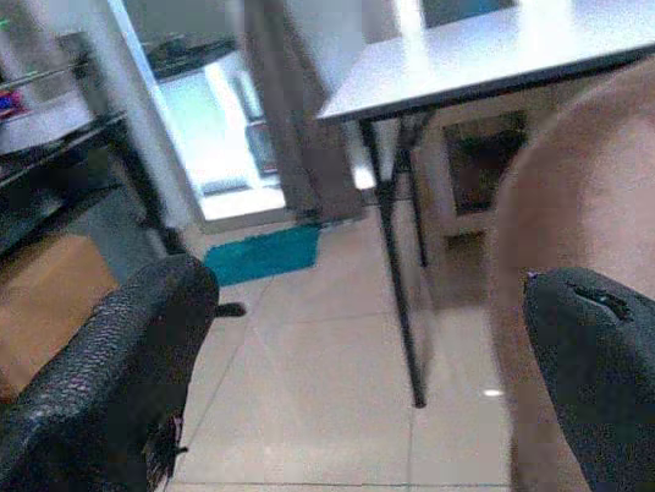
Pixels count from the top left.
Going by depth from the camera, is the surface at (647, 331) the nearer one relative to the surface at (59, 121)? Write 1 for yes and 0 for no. 1
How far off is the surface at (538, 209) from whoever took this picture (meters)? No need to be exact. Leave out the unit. 0.50
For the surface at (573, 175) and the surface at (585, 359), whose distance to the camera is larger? surface at (573, 175)
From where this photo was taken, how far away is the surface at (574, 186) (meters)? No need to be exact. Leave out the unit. 0.51
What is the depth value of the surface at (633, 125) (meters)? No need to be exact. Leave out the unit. 0.55
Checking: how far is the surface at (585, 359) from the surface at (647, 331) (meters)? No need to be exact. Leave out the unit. 0.01
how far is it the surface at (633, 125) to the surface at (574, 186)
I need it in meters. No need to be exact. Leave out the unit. 0.12
